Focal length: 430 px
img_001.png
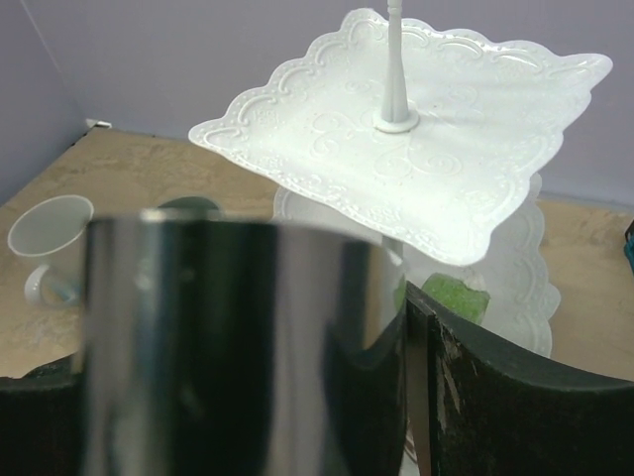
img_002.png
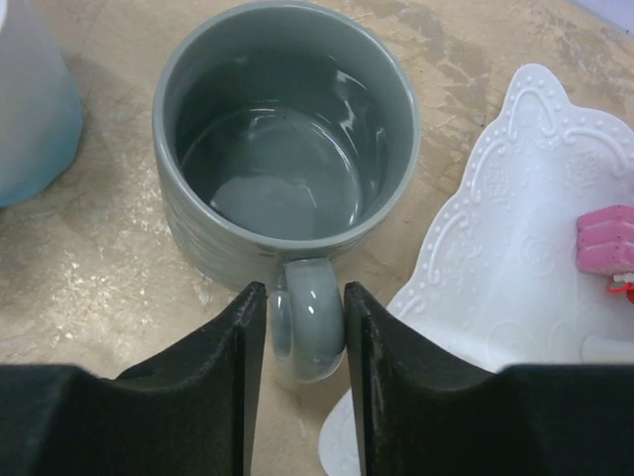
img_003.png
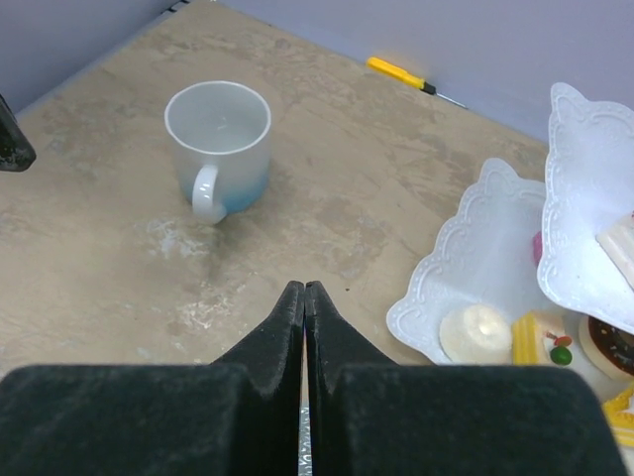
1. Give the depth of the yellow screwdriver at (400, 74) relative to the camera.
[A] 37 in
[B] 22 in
[B] 22 in
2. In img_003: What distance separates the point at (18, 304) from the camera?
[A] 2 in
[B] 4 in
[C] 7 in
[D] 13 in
[D] 13 in
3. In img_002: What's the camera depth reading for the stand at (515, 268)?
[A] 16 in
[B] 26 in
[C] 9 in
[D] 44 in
[C] 9 in
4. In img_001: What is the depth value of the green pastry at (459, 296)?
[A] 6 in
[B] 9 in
[B] 9 in
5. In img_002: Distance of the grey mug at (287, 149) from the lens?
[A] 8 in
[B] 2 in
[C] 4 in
[A] 8 in
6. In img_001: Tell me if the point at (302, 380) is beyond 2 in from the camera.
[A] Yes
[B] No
[A] Yes
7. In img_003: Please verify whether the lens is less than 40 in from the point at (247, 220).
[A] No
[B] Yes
[B] Yes
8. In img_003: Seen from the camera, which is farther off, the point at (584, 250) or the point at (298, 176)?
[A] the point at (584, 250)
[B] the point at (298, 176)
[B] the point at (298, 176)
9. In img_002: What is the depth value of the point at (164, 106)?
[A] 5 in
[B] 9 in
[A] 5 in
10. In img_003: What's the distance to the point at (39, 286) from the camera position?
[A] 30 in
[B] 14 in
[B] 14 in
